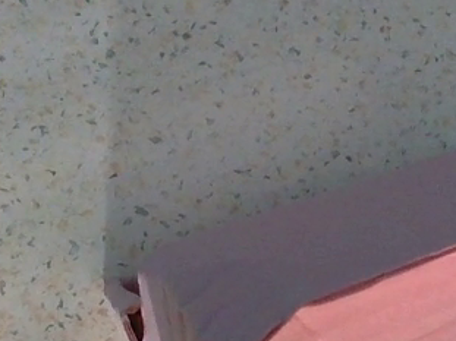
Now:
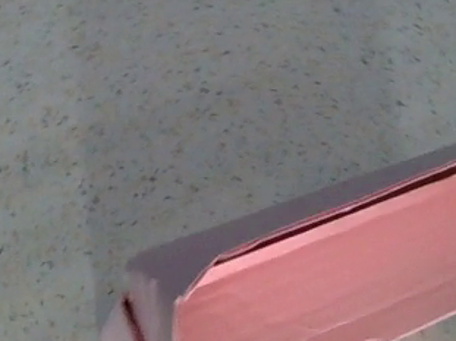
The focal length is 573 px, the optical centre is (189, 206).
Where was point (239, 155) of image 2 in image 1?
[304, 20]
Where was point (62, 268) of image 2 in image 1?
[57, 137]
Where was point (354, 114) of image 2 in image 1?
out of view
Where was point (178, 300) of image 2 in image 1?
moved
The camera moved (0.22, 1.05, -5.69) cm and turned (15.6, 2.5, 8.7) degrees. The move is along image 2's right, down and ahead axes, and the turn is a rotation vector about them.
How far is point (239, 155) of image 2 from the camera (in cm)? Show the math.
In image 1: (304, 20)
Lens distortion: small
Without the rotation = (304, 20) rotated by (-15.6, -2.5, -8.7) degrees = (257, 170)
Disparity in x = 257 - 239 = 18 px
Pixels from centre = 257 - 189 = 68 px
Depth = (focal length * move right - pixels from centre * move ahead) / disparity = (573 * 0.22 - 68 * (-5.69)) / 18 = (126.06 - (-386.92)) / 18 = 512.98 / 18 = 28.5 cm
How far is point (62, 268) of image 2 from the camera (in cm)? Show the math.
In image 1: (57, 137)
Lens distortion: small
Without the rotation = (57, 137) rotated by (-15.6, -2.5, -8.7) degrees = (32, 317)
Disparity in y = 317 - 268 = 49 px
Pixels from centre = 317 - 206 = 111 px
Depth = (focal length * move down - pixels from centre * move ahead) / disparity = (573 * 1.05 - 111 * (-5.69)) / 49 = (601.65 - (-631.59)) / 49 = 1233.24 / 49 = 25.2 cm
